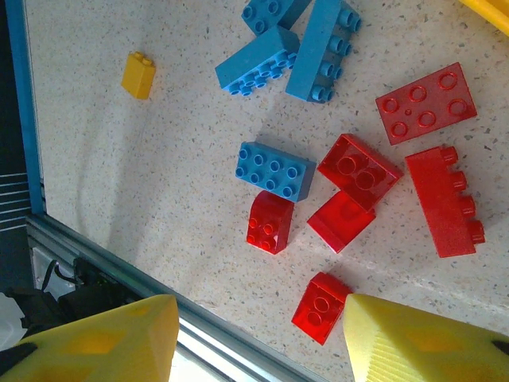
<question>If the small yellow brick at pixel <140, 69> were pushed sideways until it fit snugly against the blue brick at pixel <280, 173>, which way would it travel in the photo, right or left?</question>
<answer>right</answer>
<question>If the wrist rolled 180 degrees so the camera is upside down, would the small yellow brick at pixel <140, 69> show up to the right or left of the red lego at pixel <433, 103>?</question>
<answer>right</answer>
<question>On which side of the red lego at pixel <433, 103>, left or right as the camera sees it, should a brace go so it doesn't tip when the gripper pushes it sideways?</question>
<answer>right</answer>
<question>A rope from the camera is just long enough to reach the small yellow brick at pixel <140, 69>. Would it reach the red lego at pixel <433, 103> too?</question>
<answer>yes</answer>
